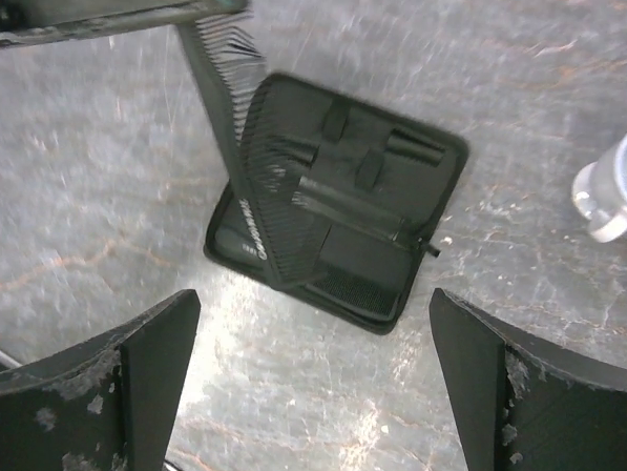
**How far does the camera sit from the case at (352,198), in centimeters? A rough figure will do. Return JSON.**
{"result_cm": 43}

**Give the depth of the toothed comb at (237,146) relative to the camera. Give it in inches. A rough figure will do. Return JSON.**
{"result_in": 7}

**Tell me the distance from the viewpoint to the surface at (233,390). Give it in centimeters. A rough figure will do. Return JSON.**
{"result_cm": 44}

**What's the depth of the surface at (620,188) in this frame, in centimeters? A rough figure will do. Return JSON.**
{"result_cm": 32}

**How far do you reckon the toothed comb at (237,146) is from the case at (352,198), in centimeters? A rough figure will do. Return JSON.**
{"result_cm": 27}

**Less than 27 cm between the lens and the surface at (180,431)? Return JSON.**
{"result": false}

